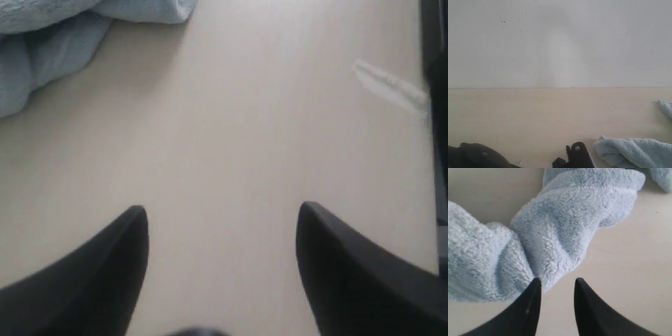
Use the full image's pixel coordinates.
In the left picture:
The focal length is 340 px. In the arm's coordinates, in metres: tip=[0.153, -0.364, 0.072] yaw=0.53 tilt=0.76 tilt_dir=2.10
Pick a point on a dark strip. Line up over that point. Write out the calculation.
Dark strip: pixel (433, 106)
Going straight down, the gripper lands at: (225, 267)
Gap right in the picture ≈ 0.147 m
Gap up in the picture ≈ 0.110 m
Picture right, in the arm's axes = (cos(yaw), sin(yaw)) = (cos(0.53), sin(0.53)) = (0.863, 0.506)
Picture up, in the arm's axes = (-sin(yaw), cos(yaw)) = (-0.506, 0.863)
Move = gap right × picture right + gap up × picture up = 0.147 × (0.863, 0.506) + 0.110 × (-0.506, 0.863) = (0.071, 0.169) m
Goal = tip + move = (0.153, -0.364) + (0.071, 0.169) = (0.224, -0.195) m
Length of the move = √(0.071² + 0.169²) = 0.183 m
Lined up already (within 0.02 m)? 0.183 ≥ 0.02, so no
